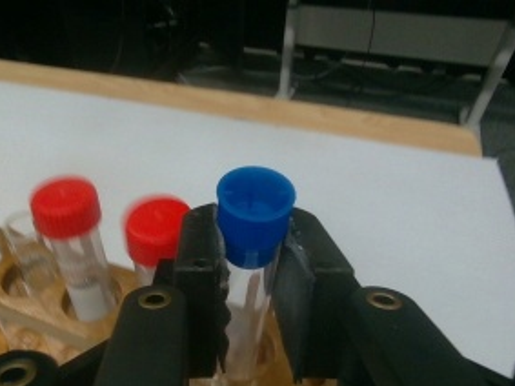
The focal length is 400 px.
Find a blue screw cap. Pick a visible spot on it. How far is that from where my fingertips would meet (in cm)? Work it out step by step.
Where the fingertips would meet: at (238, 241), depth ≈ 11.2 cm
Blue screw cap: at (255, 213), depth ≈ 8.0 cm
Forward = object depth − fingertip depth = 8.0 − 11.2 = -3.2 cm
Right of the fingertips ≈ 0.1 cm
Down from the fingertips ≈ -0.7 cm
Distance = √(forward² + right² + down²) = √((-3.2)² + 0.1² + (-0.7)²) = 3.3 cm
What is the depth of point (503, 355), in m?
0.217
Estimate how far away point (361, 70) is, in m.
1.948
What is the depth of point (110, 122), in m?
0.420
